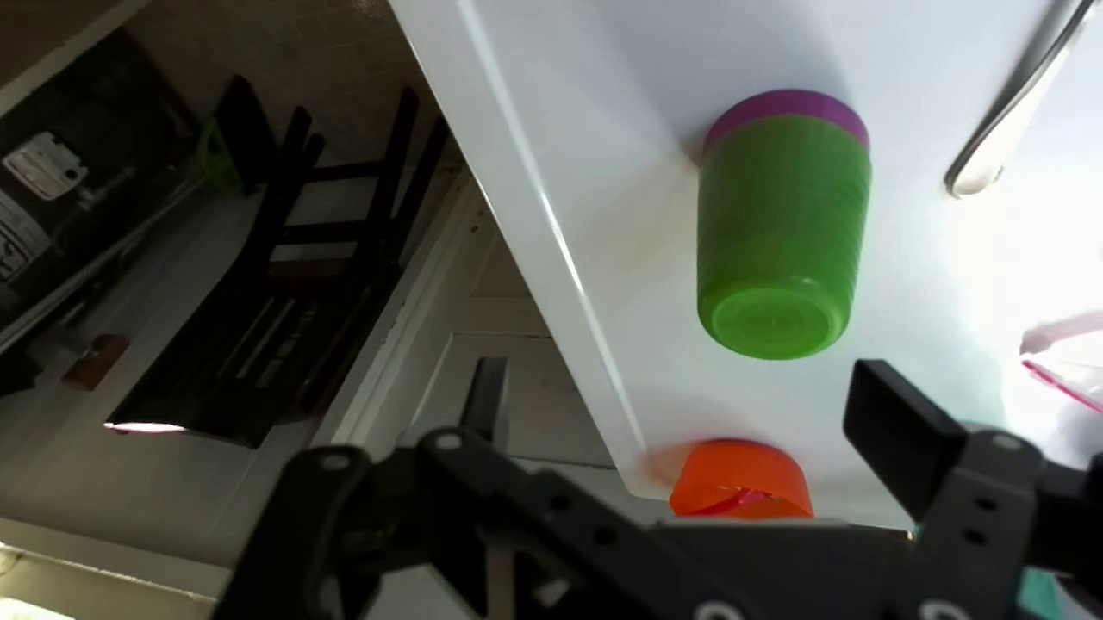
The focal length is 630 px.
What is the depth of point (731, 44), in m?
0.266
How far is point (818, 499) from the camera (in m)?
0.588
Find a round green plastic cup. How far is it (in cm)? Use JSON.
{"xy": [782, 227], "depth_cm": 23.4}
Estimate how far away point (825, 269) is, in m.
0.229
